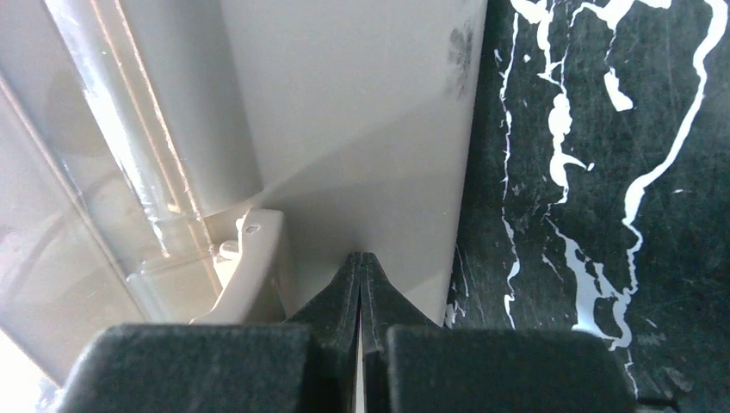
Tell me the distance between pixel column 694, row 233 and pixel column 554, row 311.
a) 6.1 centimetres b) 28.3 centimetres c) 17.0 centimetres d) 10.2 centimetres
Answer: a
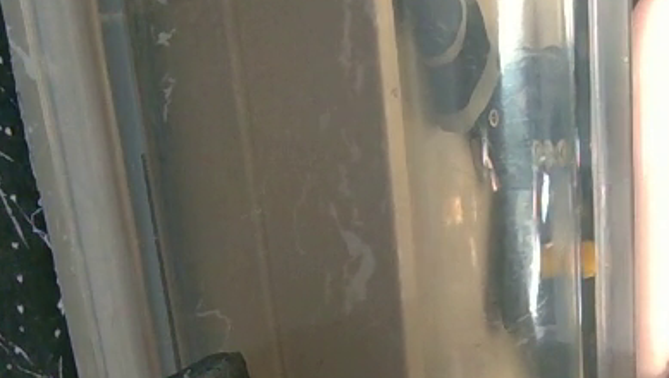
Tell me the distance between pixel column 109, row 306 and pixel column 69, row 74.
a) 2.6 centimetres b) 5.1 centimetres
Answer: b
